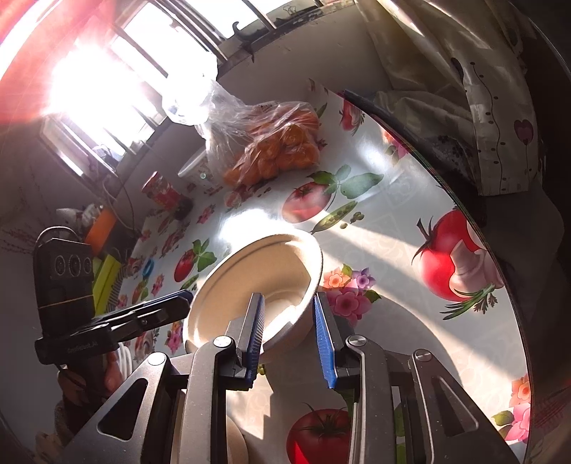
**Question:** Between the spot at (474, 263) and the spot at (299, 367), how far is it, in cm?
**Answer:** 15.1 cm.

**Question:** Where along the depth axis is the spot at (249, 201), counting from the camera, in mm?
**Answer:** 354 mm.

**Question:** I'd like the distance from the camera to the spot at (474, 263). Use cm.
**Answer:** 10.7 cm.

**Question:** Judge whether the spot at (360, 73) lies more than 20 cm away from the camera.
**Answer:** Yes.

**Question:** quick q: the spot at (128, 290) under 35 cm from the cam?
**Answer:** No.

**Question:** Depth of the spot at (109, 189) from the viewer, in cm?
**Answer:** 62.8 cm.

